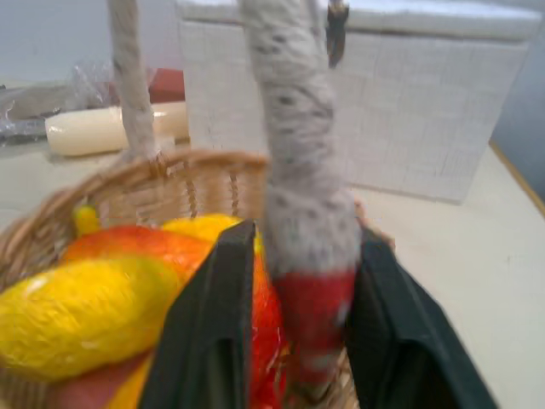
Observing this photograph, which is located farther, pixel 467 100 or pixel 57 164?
pixel 57 164

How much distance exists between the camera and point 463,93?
11.26 inches

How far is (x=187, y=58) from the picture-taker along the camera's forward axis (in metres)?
0.326

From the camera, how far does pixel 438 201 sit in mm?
319

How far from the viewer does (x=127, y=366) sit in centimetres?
14.2

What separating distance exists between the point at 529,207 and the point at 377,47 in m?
0.214

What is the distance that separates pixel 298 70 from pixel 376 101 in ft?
0.881

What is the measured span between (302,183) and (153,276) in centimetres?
10.8

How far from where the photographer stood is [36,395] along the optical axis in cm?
14.1

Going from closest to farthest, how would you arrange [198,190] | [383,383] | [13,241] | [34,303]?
1. [383,383]
2. [34,303]
3. [13,241]
4. [198,190]

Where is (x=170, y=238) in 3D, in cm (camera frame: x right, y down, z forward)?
(-5.4, 1.9, 18.6)

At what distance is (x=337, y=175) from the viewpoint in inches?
2.61

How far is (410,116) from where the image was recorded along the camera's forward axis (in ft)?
1.011

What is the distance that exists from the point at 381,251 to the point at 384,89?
0.263 metres

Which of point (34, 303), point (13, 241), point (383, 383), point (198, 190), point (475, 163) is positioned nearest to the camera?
point (383, 383)

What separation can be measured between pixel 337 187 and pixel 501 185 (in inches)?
13.99

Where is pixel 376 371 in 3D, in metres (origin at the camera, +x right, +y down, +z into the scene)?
(0.020, 0.031, 0.062)

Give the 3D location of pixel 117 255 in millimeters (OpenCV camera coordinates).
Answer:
(-73, 24, 161)

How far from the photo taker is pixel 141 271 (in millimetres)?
149

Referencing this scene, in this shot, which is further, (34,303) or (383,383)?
(34,303)

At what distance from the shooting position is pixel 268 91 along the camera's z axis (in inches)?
2.54

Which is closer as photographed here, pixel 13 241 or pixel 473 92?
pixel 13 241

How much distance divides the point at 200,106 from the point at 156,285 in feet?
0.820
